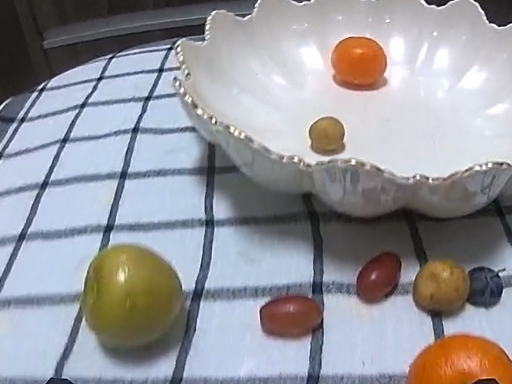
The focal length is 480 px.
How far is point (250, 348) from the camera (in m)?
0.223
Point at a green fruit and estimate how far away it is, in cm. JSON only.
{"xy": [132, 295], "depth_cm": 20.0}
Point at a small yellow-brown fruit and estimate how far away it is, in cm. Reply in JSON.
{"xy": [326, 133], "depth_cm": 30.2}
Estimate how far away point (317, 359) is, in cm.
21.6
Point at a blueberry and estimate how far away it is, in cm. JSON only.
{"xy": [485, 285], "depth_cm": 22.4}
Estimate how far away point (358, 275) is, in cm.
23.7
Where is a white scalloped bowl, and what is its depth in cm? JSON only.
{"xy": [504, 106], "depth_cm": 32.8}
